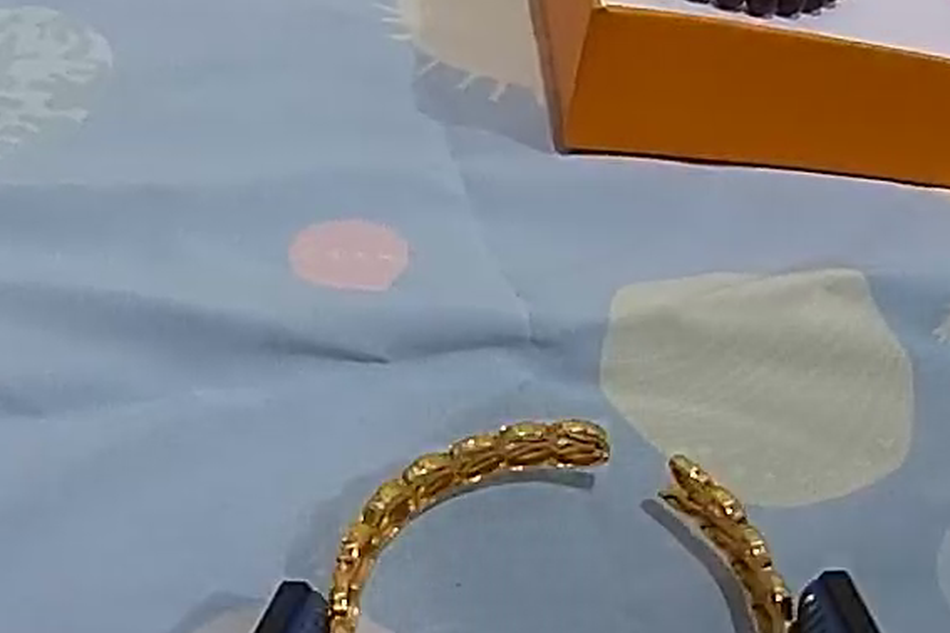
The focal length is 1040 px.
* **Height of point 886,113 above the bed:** 1.7 cm
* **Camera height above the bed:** 12.4 cm
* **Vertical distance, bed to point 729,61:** 2.4 cm
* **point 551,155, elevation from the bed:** 0.0 cm
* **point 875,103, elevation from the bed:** 1.9 cm
